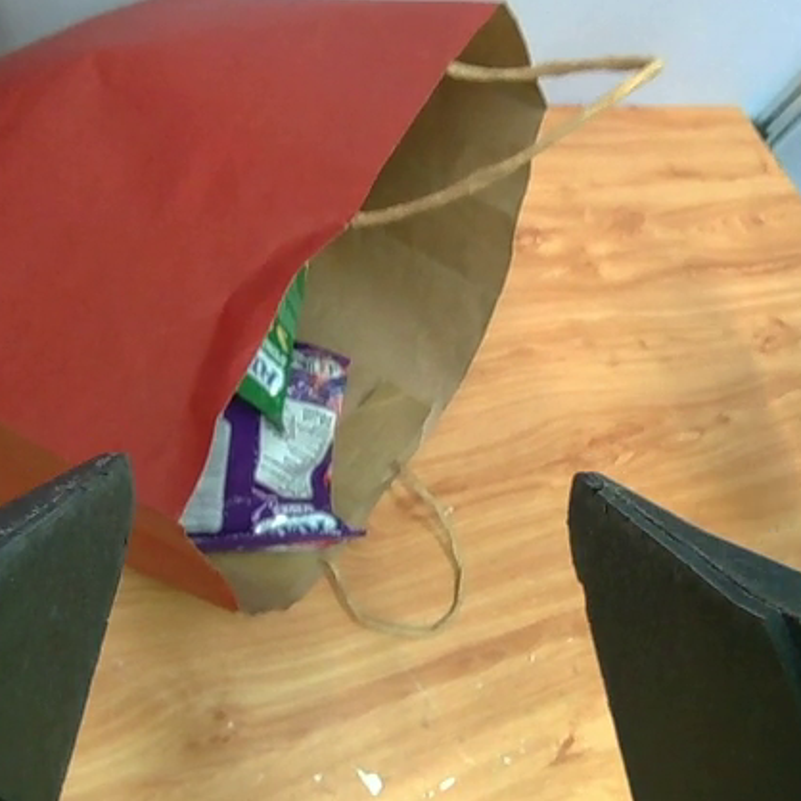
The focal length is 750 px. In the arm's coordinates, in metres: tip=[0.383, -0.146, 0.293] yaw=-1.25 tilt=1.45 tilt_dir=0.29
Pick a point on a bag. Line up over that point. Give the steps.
Bag: pixel (22, 278)
Spot straight below the gripper: (196, 708)
Gap right in the picture ≈ -0.098 m
Gap up in the picture ≈ 0.112 m
Picture right, in the arm's axes = (cos(yaw), sin(yaw)) = (cos(-1.25), sin(-1.25)) = (0.315, -0.949)
Picture up, in the arm's axes = (-sin(yaw), cos(yaw)) = (0.949, 0.315)
Move = gap right · picture right + gap up · picture up = -0.098 · (0.315, -0.949) + 0.112 · (0.949, 0.315) = (0.075, 0.128) m
New position = tip + move = (0.383, -0.146) + (0.075, 0.128) = (0.458, -0.018) m
Length of the move = √(0.075² + 0.128²) = 0.148 m
Lined up before the move (within 0.02 m)? 0.148 ≥ 0.02, so no
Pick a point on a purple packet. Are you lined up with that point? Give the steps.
Purple packet: pixel (259, 495)
Spot straight below the gripper: (196, 708)
Gap right in the picture ≈ 0.015 m
Gap up in the picture ≈ 0.098 m
Picture right, in the arm's axes = (cos(yaw), sin(yaw)) = (cos(-1.25), sin(-1.25)) = (0.315, -0.949)
Picture up, in the arm's axes = (-sin(yaw), cos(yaw)) = (0.949, 0.315)
Move = gap right · picture right + gap up · picture up = 0.015 · (0.315, -0.949) + 0.098 · (0.949, 0.315) = (0.098, 0.017) m
New position = tip + move = (0.383, -0.146) + (0.098, 0.017) = (0.481, -0.129) m
Length of the move = √(0.098² + 0.017²) = 0.099 m
Lined up (within 0.02 m)? 0.099 ≥ 0.02, so no
